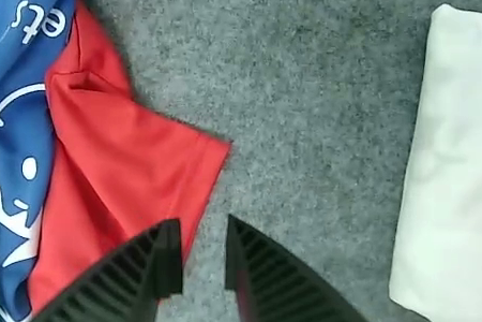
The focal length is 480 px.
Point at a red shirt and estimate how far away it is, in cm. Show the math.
Position in the image: (125, 183)
Endpoints: (55, 157), (218, 172)
Apparent span = sqrt((218 - 55)^2 + (172 - 157)^2) = 164 px
Real span ≈ 8.4 cm
Distance = focal length * real span / apparent span = 480 * 8.4 / 164 = 24.6 cm
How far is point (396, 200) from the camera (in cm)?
25.7
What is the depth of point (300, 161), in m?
0.257
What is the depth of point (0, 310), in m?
0.235
